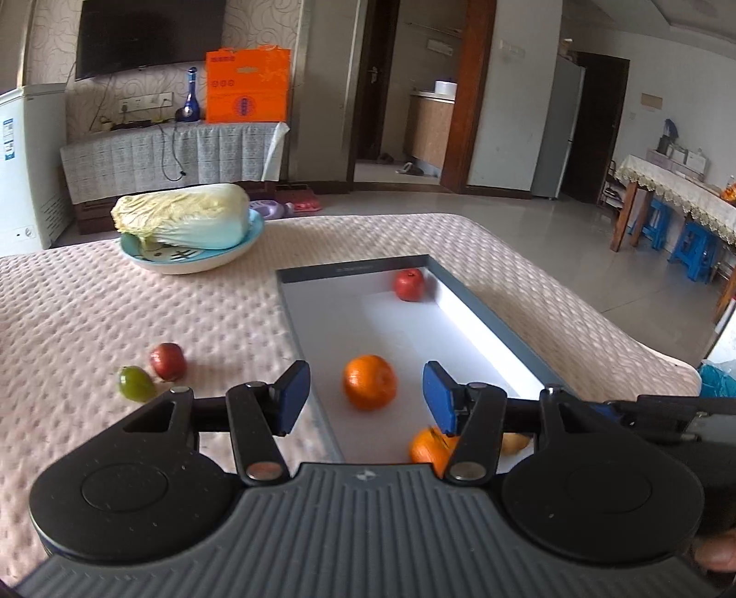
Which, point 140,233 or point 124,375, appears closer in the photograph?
point 124,375

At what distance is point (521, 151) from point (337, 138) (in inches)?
66.18

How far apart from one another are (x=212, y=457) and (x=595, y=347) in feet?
1.302

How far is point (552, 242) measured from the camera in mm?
2121

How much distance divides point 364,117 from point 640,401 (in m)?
3.516

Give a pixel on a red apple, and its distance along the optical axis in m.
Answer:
(410,283), 0.355 m

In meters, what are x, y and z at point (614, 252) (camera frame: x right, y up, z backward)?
(1.957, 0.284, -2.195)

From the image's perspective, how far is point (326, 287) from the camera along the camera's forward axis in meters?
0.343

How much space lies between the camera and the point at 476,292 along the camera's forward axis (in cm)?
41.0

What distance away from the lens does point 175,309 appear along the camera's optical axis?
1.033 ft

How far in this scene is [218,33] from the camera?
53.92 inches

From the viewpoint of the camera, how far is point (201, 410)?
0.085m

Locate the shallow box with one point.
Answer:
[482,299]

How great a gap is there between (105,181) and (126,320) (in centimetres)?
156.5

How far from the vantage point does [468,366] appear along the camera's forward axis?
292 mm

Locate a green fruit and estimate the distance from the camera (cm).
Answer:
[134, 383], 20.5 cm

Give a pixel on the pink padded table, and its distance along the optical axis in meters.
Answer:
(138, 313), 0.298 meters

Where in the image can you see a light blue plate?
(152,260)

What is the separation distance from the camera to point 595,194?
135.85 inches

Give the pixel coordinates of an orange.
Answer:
[370,381]

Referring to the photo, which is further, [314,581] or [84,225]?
[84,225]

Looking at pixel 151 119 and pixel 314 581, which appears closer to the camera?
pixel 314 581

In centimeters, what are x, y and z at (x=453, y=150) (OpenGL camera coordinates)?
(70.1, 111.6, -256.8)
